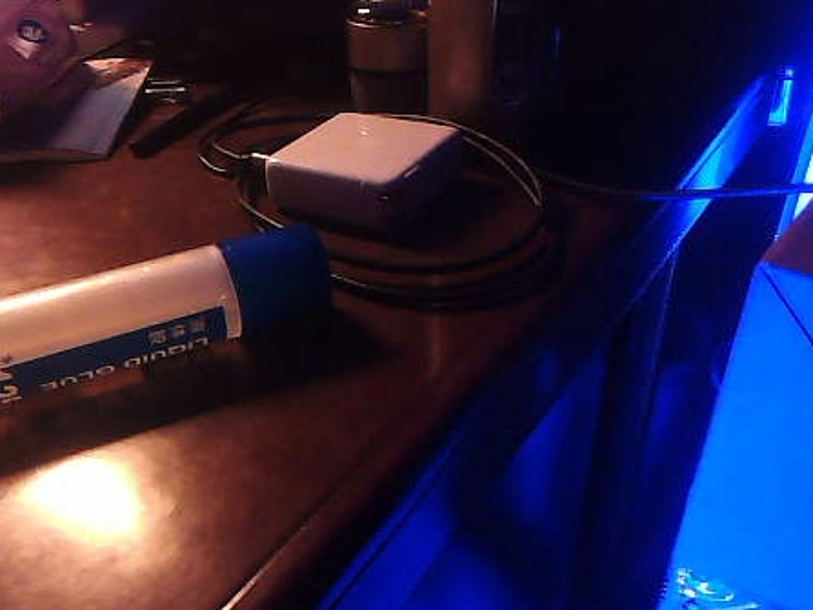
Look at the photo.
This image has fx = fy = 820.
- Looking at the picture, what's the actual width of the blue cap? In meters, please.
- 0.039 meters
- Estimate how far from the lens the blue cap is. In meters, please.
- 0.324 meters
